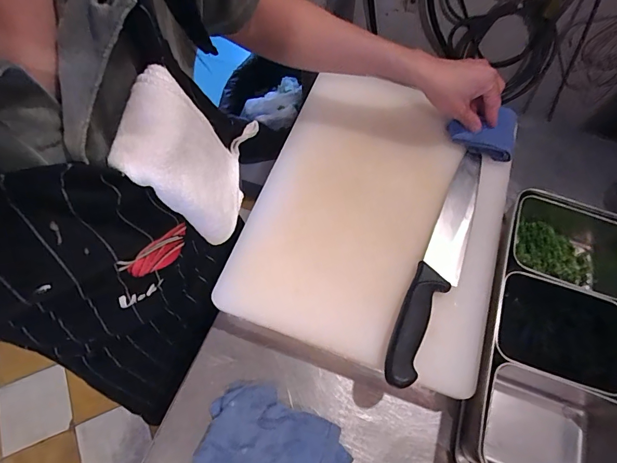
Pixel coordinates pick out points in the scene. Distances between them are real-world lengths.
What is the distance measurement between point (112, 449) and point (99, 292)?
105.4 centimetres

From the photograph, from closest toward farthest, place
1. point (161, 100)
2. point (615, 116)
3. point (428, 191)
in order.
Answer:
point (161, 100) < point (428, 191) < point (615, 116)

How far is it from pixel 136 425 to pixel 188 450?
86.7 centimetres

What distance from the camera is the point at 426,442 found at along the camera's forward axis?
411 millimetres

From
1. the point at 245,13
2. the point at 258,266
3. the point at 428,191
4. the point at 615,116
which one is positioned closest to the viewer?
the point at 245,13

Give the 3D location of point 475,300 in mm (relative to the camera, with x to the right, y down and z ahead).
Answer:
(190, 79, 429)

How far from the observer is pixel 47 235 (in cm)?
22.1

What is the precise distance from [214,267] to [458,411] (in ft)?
1.14

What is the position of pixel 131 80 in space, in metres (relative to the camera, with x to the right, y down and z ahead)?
(-0.114, -0.097, 0.246)

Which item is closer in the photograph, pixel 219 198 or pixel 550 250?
pixel 219 198

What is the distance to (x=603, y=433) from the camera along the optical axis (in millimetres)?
402

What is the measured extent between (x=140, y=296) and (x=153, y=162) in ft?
0.57

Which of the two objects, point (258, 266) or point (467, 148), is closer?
point (258, 266)

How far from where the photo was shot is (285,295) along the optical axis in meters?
0.43

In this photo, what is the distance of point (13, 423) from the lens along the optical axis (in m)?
1.14

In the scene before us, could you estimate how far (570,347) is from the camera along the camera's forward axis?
419 millimetres

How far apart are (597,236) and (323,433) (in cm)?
41.7

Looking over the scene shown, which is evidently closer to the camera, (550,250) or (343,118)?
(550,250)

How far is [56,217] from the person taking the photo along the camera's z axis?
221mm

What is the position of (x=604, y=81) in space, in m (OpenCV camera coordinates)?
(0.708, -0.358, 0.895)

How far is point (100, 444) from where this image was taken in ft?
3.65

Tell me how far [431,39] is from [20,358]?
1.55 m

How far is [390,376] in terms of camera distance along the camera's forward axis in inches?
14.83
